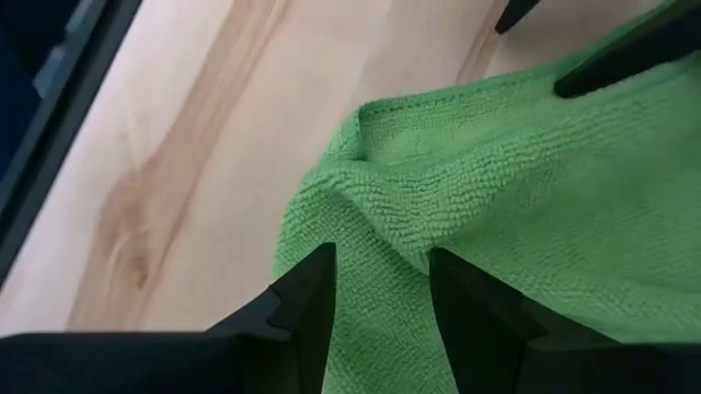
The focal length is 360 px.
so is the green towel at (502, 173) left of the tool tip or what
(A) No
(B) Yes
A
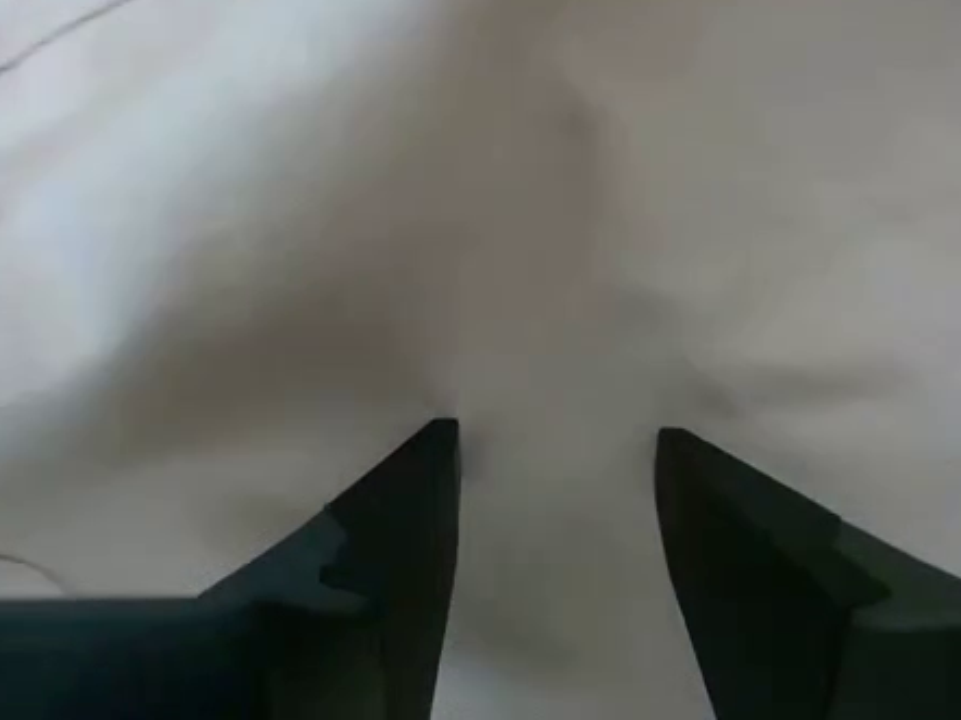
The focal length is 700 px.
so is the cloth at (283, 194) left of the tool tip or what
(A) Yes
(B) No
A
